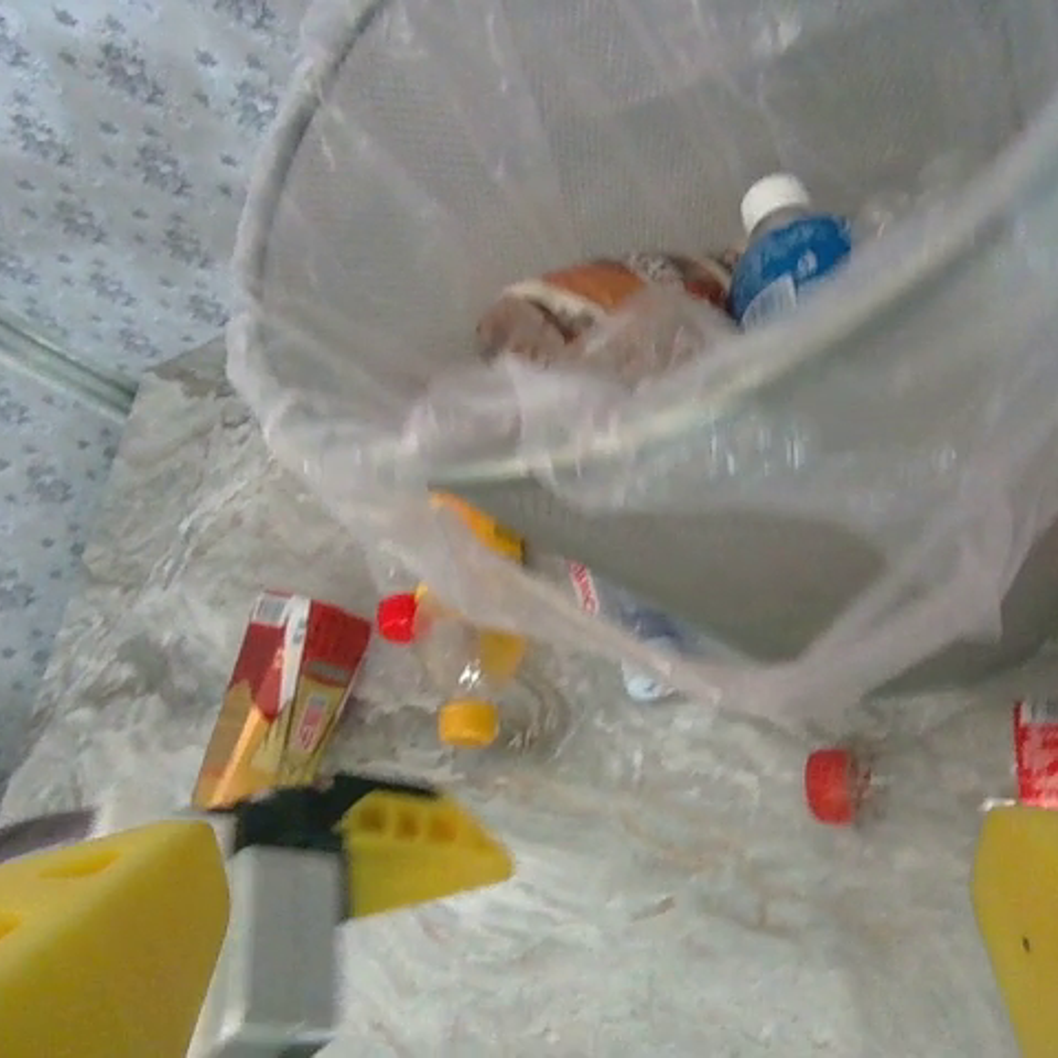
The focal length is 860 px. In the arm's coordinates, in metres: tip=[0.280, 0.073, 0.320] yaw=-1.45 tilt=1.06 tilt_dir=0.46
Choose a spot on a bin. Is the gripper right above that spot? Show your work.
Bin: pixel (918, 532)
Going straight down, the gripper lands at: (1022, 968)
Offset right in the picture ≈ 0.030 m, after correcting for the viewing angle (in raw pixels, the point is left of the landing spot)
Offset up in the picture ≈ 0.070 m
Picture right, in the arm's axes = (cos(yaw), sin(yaw)) = (cos(-1.45), sin(-1.45)) = (0.121, -0.993)
Picture up, in the arm's axes = (-sin(yaw), cos(yaw)) = (0.993, 0.121)
Move = offset right × picture right + offset up × picture up = 0.030 × (0.121, -0.993) + 0.070 × (0.993, 0.121) = (0.073, -0.021) m
New position = tip + move = (0.280, 0.073) + (0.073, -0.021) = (0.353, 0.052) m
Length of the move = √(0.073² + (-0.021)²) = 0.076 m
Lined up (within 0.02 m)? 0.076 ≥ 0.02, so no
